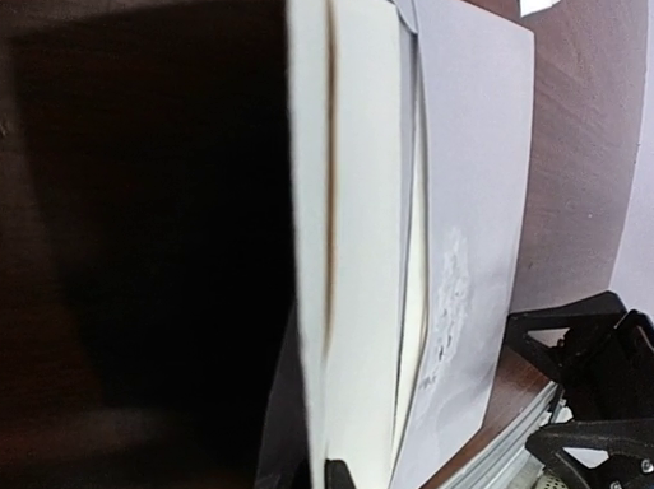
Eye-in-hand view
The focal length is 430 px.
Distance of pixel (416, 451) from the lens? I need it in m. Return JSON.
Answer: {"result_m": 0.176}
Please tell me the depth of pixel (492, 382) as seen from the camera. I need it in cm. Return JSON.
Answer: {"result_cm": 23.6}
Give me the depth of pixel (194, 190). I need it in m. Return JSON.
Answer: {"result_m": 0.076}
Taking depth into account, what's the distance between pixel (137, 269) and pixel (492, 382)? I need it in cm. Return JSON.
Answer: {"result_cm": 22.5}
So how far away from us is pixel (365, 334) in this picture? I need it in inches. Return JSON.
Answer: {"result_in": 4.5}
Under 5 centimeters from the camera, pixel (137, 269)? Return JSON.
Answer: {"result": false}
